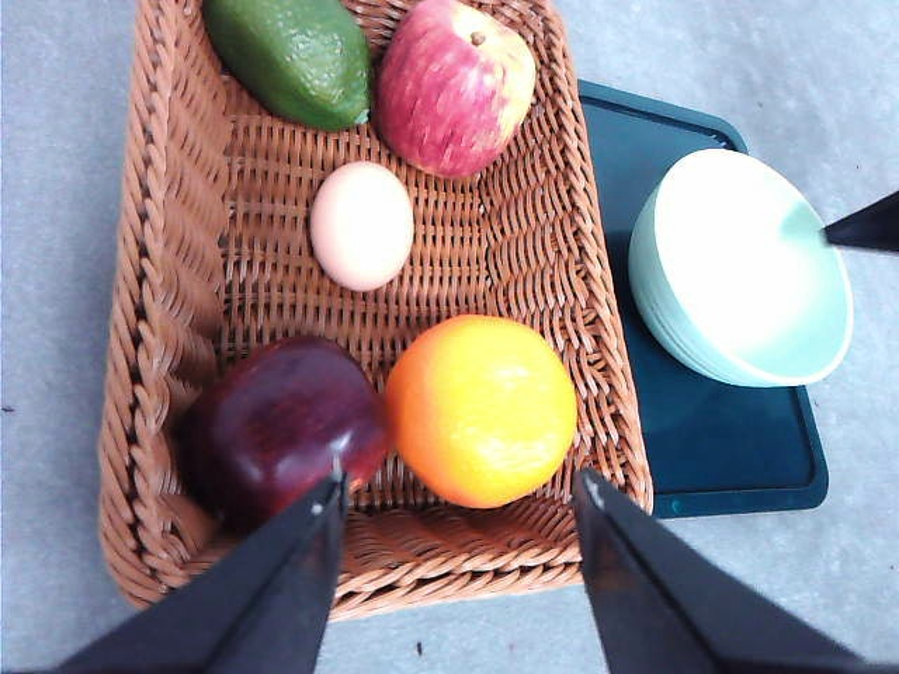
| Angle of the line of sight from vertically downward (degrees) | 30 |
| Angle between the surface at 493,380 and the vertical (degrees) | 80 |
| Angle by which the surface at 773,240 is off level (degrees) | 66 |
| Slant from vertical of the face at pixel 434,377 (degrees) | 47 |
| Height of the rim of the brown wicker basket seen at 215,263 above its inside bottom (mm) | 56 |
